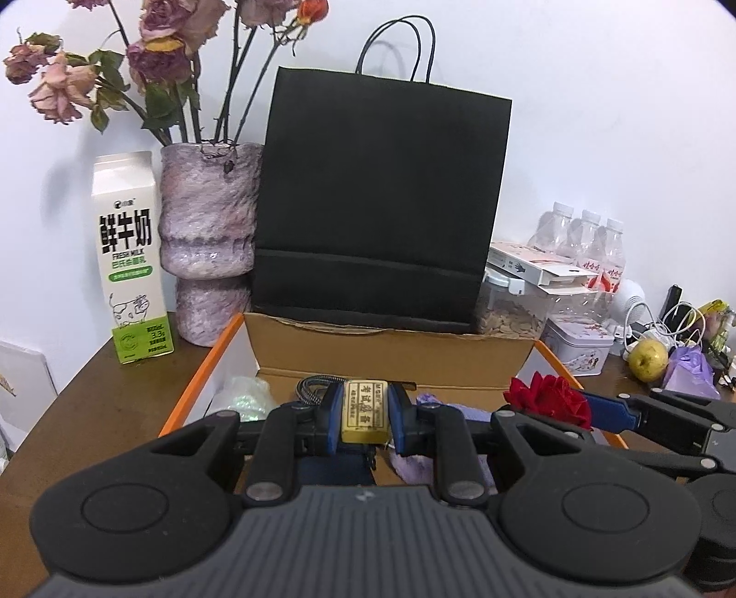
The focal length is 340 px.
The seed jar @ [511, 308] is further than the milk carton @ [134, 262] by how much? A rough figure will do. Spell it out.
one hundred four millimetres
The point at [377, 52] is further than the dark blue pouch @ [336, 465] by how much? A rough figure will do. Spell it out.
one hundred forty millimetres
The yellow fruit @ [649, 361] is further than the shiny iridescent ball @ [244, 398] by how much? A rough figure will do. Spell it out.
one hundred sixty-two millimetres
